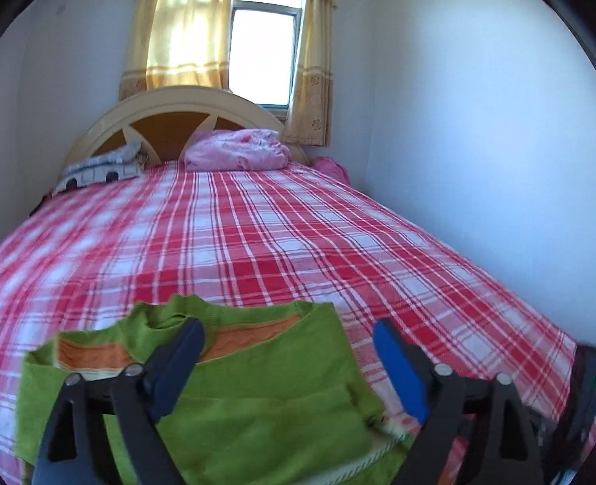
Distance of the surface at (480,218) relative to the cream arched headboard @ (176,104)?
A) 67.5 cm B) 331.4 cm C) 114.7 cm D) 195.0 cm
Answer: D) 195.0 cm
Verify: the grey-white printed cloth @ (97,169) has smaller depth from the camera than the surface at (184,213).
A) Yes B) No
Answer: B) No
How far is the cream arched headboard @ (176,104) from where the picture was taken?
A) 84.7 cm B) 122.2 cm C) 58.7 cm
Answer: B) 122.2 cm
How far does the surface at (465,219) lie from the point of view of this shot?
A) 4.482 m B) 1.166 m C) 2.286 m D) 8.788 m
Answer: B) 1.166 m
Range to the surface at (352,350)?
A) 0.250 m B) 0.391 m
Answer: A) 0.250 m
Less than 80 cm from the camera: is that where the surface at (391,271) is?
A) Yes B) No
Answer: A) Yes
